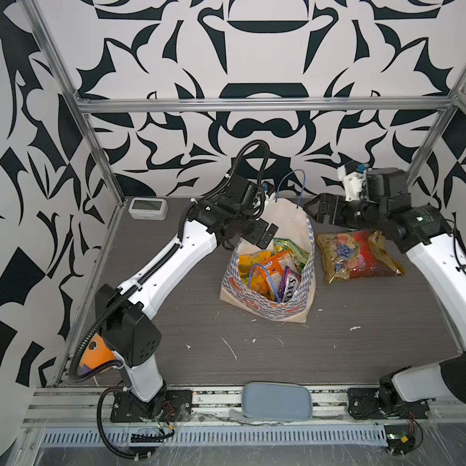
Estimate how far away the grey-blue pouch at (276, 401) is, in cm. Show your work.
Edges: (240, 401), (313, 401)
True size ≈ 18.3 cm
Size in pixels = 313 - 240 = 73 px
Focal length ≈ 290 px
Depth = focal length · true size / size in pixels = 290 · 18.3 / 73 = 72.7 cm
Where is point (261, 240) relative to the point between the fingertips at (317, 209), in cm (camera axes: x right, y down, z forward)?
-14.1, 7.9, -0.8
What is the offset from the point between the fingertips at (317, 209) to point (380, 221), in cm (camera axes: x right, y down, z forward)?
6.8, 3.5, -19.9
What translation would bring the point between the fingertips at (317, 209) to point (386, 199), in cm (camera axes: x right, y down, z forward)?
7.6, -0.5, -20.5
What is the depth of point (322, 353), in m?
0.844
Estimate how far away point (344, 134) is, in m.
1.062
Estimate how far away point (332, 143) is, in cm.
109.4
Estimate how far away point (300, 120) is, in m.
1.021
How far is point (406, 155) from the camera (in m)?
1.132
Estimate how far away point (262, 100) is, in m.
0.956
